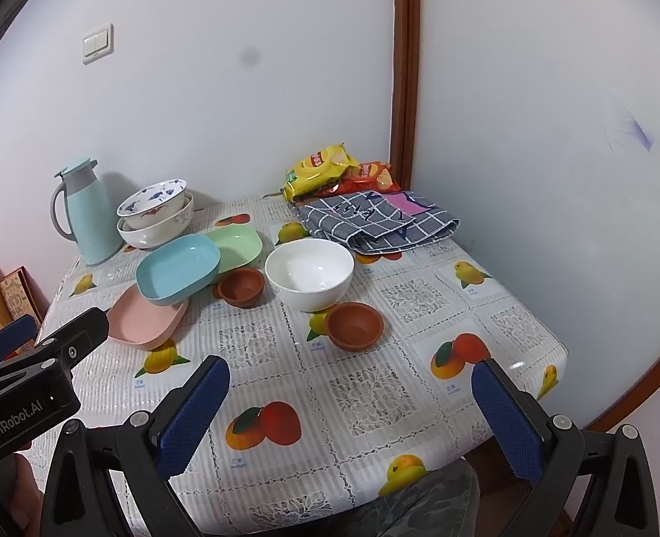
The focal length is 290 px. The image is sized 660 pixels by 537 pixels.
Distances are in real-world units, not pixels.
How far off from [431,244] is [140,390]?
53.5 cm

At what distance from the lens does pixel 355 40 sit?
0.583 meters

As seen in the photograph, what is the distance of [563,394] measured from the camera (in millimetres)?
399

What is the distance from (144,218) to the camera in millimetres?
489

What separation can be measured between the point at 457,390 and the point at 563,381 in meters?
0.363

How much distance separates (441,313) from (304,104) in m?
0.608

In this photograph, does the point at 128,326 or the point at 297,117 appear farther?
the point at 297,117

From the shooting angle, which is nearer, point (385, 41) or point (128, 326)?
point (128, 326)

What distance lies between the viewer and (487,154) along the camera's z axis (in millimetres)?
513

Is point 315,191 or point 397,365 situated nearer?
point 397,365

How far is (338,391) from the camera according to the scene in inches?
11.65

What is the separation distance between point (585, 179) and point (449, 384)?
396 mm

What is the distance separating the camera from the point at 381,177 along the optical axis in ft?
2.073

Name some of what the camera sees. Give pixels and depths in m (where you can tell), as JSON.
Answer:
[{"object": "blue plate", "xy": [179, 270], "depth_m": 0.426}, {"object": "light blue thermos jug", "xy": [86, 212]}, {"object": "folded checked cloth", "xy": [378, 221], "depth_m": 0.534}, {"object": "white bowl", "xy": [309, 275], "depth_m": 0.439}, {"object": "green plate", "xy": [237, 244], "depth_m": 0.524}, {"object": "pink plate", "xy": [144, 321], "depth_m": 0.372}]

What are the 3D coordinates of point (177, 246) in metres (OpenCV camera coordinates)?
(-0.268, -0.040, 0.451)

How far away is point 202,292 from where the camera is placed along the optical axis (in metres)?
0.431

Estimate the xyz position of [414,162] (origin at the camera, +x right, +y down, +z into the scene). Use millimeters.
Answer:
(247, -318, 784)

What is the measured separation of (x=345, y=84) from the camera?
654 mm
